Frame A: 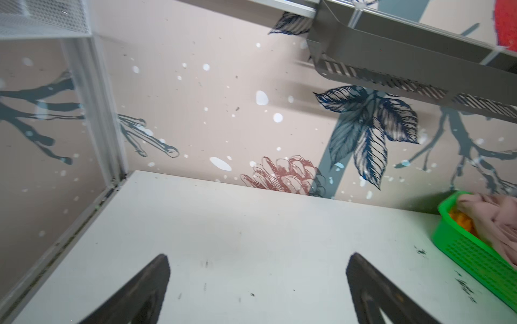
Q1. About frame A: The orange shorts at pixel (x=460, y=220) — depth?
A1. Approx. 46.8 cm.

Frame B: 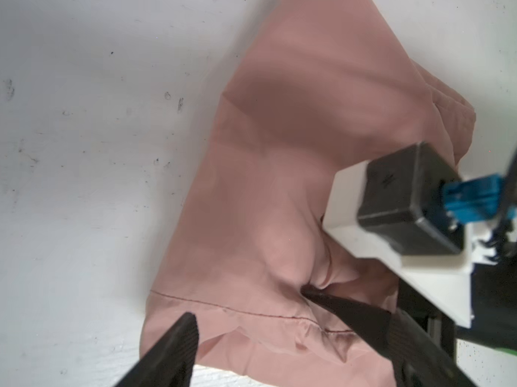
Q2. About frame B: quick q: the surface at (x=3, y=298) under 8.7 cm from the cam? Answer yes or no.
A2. No.

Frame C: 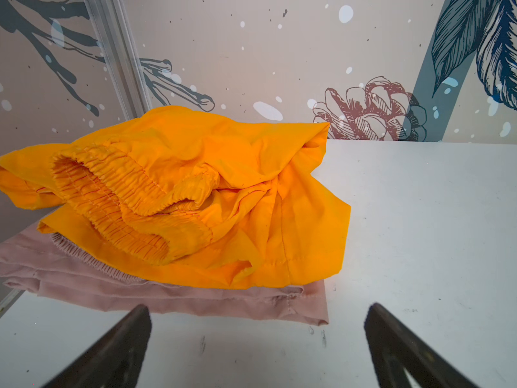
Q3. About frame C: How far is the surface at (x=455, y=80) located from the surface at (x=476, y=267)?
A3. Approx. 34.8 cm.

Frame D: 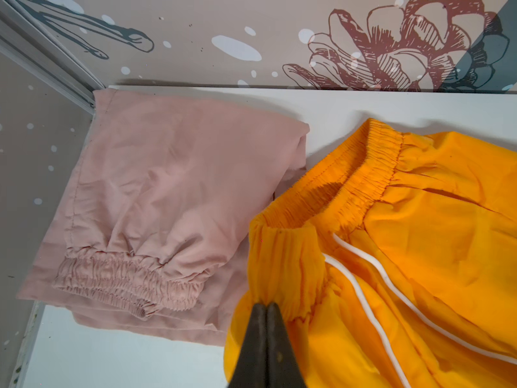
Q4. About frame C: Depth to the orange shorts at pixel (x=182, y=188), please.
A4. Approx. 20.2 cm.

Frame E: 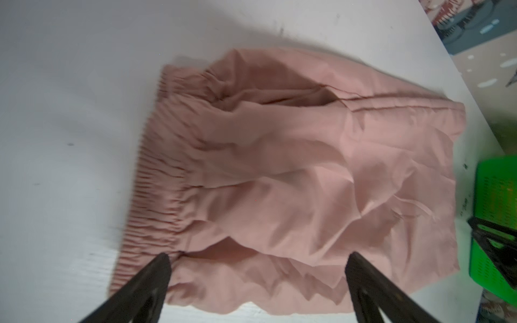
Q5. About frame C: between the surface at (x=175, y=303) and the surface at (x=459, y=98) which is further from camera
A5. The surface at (x=459, y=98).

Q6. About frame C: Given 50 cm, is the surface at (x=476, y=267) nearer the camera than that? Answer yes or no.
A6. Yes.

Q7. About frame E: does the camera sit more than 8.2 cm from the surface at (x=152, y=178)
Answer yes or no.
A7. Yes.

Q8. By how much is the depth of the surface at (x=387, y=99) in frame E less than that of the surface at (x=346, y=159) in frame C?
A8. 15.3 cm.

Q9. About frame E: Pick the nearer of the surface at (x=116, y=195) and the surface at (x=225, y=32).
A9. The surface at (x=116, y=195).

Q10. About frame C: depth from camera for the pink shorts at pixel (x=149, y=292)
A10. Approx. 21.1 cm.

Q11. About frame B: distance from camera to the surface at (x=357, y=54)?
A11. Approx. 20.3 cm.

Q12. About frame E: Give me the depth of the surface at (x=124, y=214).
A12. Approx. 14.7 cm.

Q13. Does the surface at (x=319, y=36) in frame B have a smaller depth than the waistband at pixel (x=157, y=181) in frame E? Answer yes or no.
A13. No.

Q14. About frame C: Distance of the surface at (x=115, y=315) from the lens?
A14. Approx. 19.8 cm.

